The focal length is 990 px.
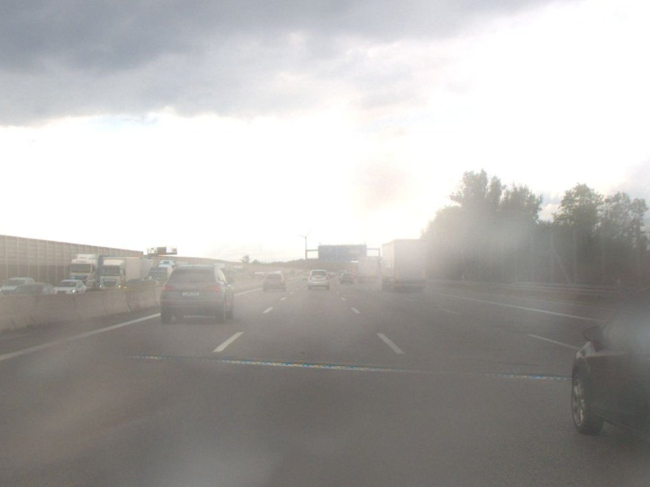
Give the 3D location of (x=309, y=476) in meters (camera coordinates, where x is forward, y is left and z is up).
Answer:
(7.38, 0.12, -1.67)

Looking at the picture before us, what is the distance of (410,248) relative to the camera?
7617cm

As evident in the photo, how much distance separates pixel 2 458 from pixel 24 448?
0.37 meters

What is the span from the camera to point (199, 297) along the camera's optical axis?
1054 inches

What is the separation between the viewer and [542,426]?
32.4ft

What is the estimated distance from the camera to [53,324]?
88.5ft

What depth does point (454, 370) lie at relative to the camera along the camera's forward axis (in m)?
15.6

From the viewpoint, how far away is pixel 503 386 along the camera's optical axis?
526 inches

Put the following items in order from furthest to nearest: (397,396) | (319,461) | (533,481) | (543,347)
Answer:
1. (543,347)
2. (397,396)
3. (319,461)
4. (533,481)

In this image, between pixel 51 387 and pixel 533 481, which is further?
pixel 51 387

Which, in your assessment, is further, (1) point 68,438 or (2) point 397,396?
(2) point 397,396

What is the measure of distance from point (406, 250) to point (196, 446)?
67863mm

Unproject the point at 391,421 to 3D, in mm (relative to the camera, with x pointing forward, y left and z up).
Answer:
(10193, -688, -1763)

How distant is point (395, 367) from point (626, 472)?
8.68 metres

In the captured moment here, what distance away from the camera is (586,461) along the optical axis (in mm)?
8109

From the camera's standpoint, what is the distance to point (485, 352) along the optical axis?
61.9 feet

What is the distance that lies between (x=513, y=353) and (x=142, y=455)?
11.7 m

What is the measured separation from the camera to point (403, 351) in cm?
1919

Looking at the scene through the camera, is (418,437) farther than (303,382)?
No

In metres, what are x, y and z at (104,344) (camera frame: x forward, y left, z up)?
(21.14, 4.73, -2.06)

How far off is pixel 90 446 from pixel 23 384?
214 inches

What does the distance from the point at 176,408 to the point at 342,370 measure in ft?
15.7

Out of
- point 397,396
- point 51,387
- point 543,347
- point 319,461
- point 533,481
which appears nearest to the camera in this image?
point 533,481
